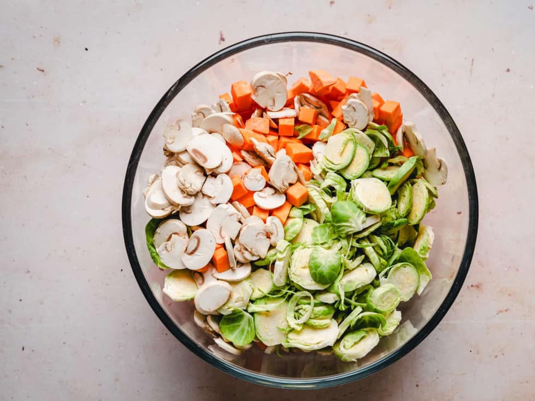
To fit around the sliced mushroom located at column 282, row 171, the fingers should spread twenty millimetres.
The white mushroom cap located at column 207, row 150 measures thirty-two millimetres across.
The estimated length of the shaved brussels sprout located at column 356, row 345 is thirty-five millimetres.
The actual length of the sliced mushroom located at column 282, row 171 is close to thirty-two millimetres.
